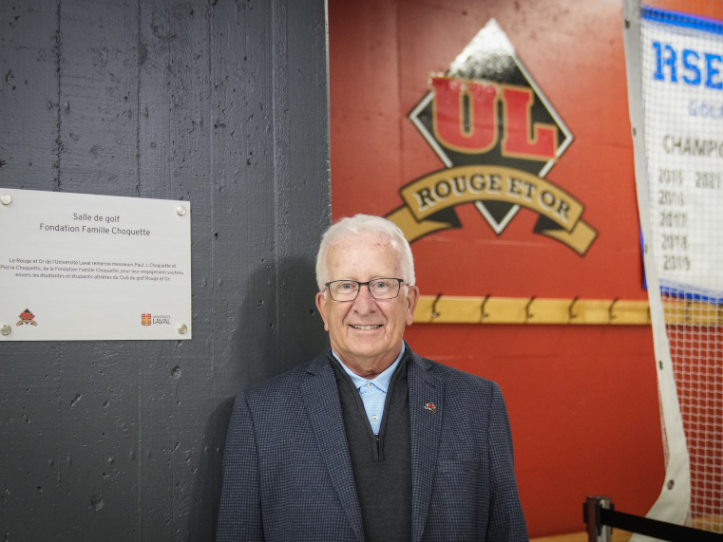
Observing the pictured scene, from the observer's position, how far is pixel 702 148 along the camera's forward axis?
343 centimetres

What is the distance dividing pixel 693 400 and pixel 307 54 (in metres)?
2.64

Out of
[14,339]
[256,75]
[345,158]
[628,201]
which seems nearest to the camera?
[14,339]

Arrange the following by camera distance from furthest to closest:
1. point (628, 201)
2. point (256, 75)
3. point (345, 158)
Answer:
point (628, 201) → point (345, 158) → point (256, 75)

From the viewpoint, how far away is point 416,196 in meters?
3.02

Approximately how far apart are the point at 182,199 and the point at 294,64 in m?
0.46

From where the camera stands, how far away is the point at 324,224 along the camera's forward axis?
180 cm

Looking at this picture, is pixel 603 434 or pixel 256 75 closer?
pixel 256 75

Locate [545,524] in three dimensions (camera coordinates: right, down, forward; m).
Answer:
(0.80, 1.11, 3.14)

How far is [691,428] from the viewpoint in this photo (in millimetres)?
3431

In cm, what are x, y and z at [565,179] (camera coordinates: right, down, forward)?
(95, -42, 334)

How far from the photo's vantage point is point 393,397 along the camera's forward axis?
1.65 meters

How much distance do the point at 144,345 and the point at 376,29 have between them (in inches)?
75.2

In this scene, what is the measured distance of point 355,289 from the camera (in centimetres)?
163

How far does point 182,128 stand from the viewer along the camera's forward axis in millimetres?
1643

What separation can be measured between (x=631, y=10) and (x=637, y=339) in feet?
5.41

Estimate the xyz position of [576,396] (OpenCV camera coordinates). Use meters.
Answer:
(0.98, 0.57, 3.28)

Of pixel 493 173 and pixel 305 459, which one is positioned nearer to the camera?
pixel 305 459

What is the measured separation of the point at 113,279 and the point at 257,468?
20.0 inches

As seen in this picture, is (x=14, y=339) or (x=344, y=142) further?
(x=344, y=142)

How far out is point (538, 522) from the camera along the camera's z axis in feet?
10.2

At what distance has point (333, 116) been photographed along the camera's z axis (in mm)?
2874

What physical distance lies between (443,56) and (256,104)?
5.23ft
